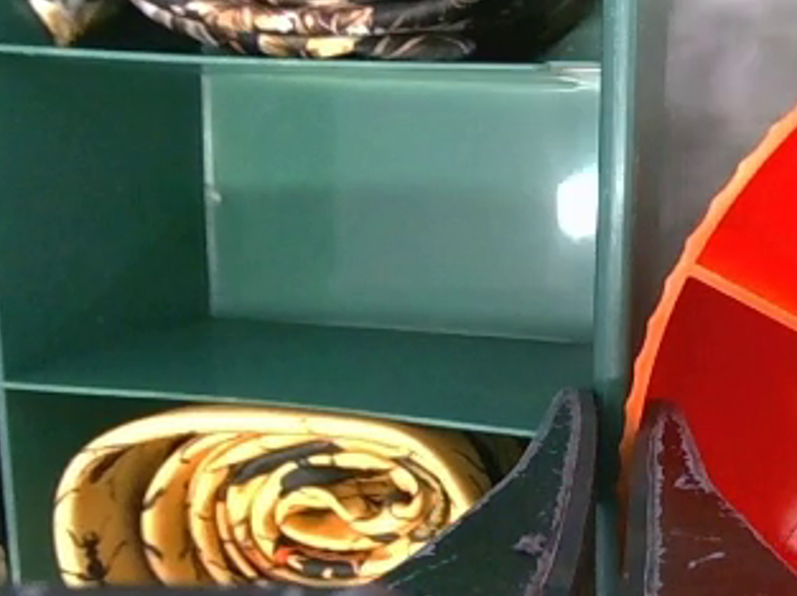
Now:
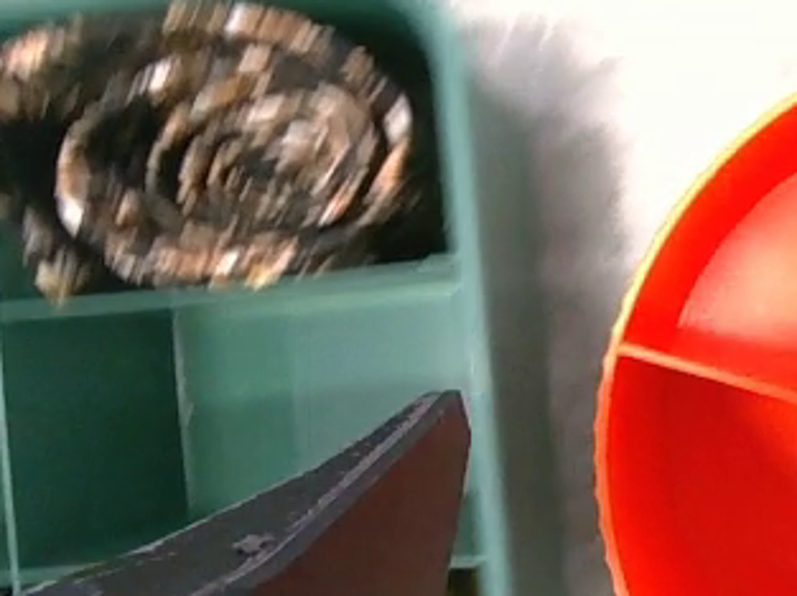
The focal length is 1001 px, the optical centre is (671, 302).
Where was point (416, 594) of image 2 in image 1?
on the gripper
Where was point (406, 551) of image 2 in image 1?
on the gripper
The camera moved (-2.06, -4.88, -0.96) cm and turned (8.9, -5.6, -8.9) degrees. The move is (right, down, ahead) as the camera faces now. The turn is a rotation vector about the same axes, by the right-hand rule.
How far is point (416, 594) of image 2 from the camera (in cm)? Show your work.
Same point in image 1: it moves with the camera, so can't triangulate
Estimated depth ≈ 12.2 cm
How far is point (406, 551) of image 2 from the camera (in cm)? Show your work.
Same point in image 1: it moves with the camera, so can't triangulate
Estimated depth ≈ 11.7 cm
